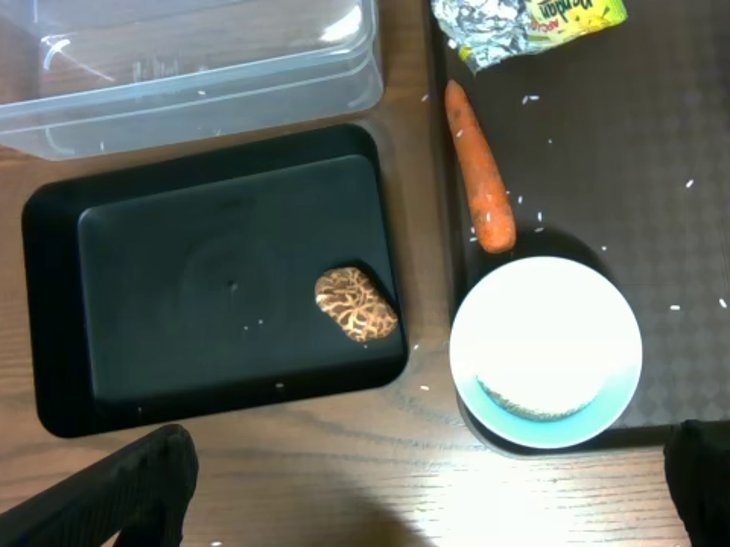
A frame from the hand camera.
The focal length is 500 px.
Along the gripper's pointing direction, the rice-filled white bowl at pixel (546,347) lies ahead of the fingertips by 21.7 centimeters.
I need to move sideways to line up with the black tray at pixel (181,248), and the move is 19.6 centimeters left.
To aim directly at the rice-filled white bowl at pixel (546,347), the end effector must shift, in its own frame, down.
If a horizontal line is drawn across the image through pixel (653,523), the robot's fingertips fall above it.
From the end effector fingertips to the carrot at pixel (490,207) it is 26.4 centimeters.
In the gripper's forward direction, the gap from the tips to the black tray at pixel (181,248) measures 28.6 centimeters.
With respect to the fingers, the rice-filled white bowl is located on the right.
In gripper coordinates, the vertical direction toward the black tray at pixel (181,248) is down.
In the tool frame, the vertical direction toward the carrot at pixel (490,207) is down.
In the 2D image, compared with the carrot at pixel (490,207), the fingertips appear lower.
